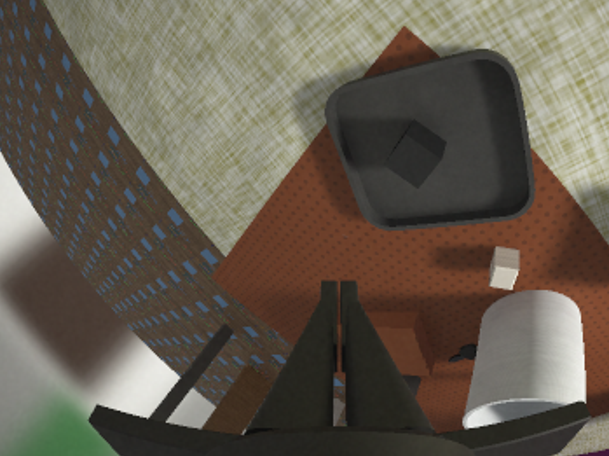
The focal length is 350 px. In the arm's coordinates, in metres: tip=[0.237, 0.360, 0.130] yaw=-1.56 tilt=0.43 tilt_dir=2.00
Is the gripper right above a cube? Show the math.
Cube: pixel (416, 154)
Spot straight below the gripper: (407, 160)
Offset right in the image ≈ 0.004 m
Offset up in the image ≈ 0.005 m
Image right, in the arm's axes = (cos(yaw), sin(yaw)) = (cos(-1.56), sin(-1.56)) = (0.011, -1.000)
Image up, in the arm's axes = (-sin(yaw), cos(yaw)) = (1.000, 0.011)
Move = offset right × image right + offset up × image up = 0.004 × (0.011, -1.000) + 0.005 × (1.000, 0.011) = (0.005, -0.004) m
Goal = tip + move = (0.237, 0.360) + (0.005, -0.004) = (0.242, 0.356) m
Distance to move = √(0.005² + (-0.004)²) = 0.006 m
Lined up (within 0.02 m)? 0.006 < 0.02, so yes
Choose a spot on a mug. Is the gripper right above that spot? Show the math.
Mug: pixel (526, 359)
Spot straight below the gripper: (407, 160)
Offset right in the image ≈ 0.107 m
Offset up in the image ≈ -0.106 m
Image right, in the arm's axes = (cos(yaw), sin(yaw)) = (cos(-1.56), sin(-1.56)) = (0.011, -1.000)
Image up, in the arm's axes = (-sin(yaw), cos(yaw)) = (1.000, 0.011)
Move = offset right × image right + offset up × image up = 0.107 × (0.011, -1.000) + (-0.106) × (1.000, 0.011) = (-0.105, -0.108) m
Goal = tip + move = (0.237, 0.360) + (-0.105, -0.108) = (0.132, 0.252) m
Distance to move = √((-0.105)² + (-0.108)²) = 0.151 m
Lined up (within 0.02 m)? 0.151 ≥ 0.02, so no
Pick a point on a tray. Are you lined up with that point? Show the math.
Tray: pixel (452, 114)
Spot straight below the gripper: (407, 160)
Offset right in the image ≈ 0.020 m
Offset up in the image ≈ 0.023 m
Image right, in the arm's axes = (cos(yaw), sin(yaw)) = (cos(-1.56), sin(-1.56)) = (0.011, -1.000)
Image up, in the arm's axes = (-sin(yaw), cos(yaw)) = (1.000, 0.011)
Move = offset right × image right + offset up × image up = 0.020 × (0.011, -1.000) + 0.023 × (1.000, 0.011) = (0.023, -0.020) m
Goal = tip + move = (0.237, 0.360) + (0.023, -0.020) = (0.260, 0.340) m
Distance to move = √(0.023² + (-0.020)²) = 0.030 m
Lined up (within 0.02 m)? 0.030 ≥ 0.02, so no
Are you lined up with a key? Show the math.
Key: pixel (465, 353)
Spot straight below the gripper: (407, 160)
Offset right in the image ≈ 0.080 m
Offset up in the image ≈ -0.206 m
Image right, in the arm's axes = (cos(yaw), sin(yaw)) = (cos(-1.56), sin(-1.56)) = (0.011, -1.000)
Image up, in the arm's axes = (-sin(yaw), cos(yaw)) = (1.000, 0.011)
Move = offset right × image right + offset up × image up = 0.080 × (0.011, -1.000) + (-0.206) × (1.000, 0.011) = (-0.205, -0.082) m
Goal = tip + move = (0.237, 0.360) + (-0.205, -0.082) = (0.032, 0.278) m
Distance to move = √((-0.205)² + (-0.082)²) = 0.221 m
Lined up (within 0.02 m)? 0.221 ≥ 0.02, so no
